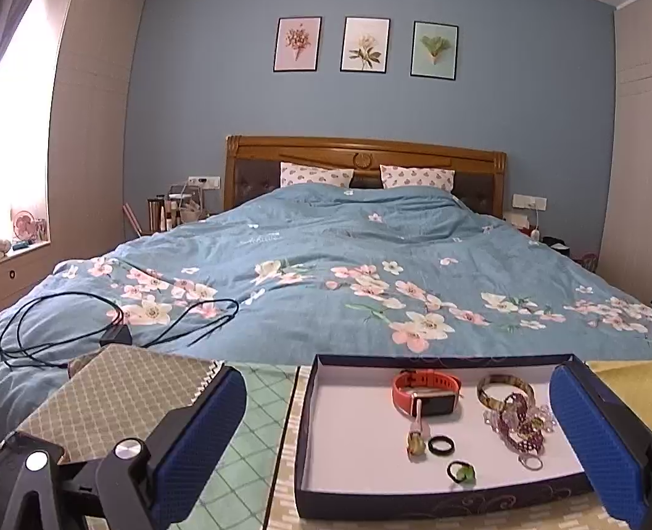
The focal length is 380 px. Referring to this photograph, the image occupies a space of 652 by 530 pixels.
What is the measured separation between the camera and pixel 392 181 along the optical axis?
7.096ft

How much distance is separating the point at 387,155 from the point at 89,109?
6.814ft

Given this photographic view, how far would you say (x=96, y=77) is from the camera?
205.0 cm

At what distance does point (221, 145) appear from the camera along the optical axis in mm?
2473

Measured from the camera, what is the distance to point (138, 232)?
2613 millimetres

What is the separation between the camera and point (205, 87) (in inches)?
93.98

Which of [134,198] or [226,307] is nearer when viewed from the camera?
[226,307]

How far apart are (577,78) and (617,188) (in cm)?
84.8

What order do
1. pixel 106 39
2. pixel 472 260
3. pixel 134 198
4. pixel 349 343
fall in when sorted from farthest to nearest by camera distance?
pixel 134 198, pixel 106 39, pixel 472 260, pixel 349 343

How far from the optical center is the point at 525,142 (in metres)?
2.179

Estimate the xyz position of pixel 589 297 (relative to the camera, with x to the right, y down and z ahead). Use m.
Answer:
(0.745, 0.098, 0.895)

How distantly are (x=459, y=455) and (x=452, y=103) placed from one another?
236.5 centimetres

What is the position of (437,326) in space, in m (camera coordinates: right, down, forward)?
(0.202, 0.113, 0.672)

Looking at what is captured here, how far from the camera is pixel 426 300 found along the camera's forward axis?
0.862m

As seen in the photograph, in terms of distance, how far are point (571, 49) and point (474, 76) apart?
0.808m

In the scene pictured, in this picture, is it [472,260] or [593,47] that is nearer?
[472,260]

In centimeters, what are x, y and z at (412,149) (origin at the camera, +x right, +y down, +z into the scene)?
(51.8, -71.9, 222.9)

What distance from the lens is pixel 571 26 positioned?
6.187 feet

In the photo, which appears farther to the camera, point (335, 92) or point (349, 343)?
point (335, 92)

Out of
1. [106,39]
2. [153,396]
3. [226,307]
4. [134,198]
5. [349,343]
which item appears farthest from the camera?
[134,198]

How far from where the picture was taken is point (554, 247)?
2179mm

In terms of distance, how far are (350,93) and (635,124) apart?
194.4 centimetres

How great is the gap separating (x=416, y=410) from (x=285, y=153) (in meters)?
2.203
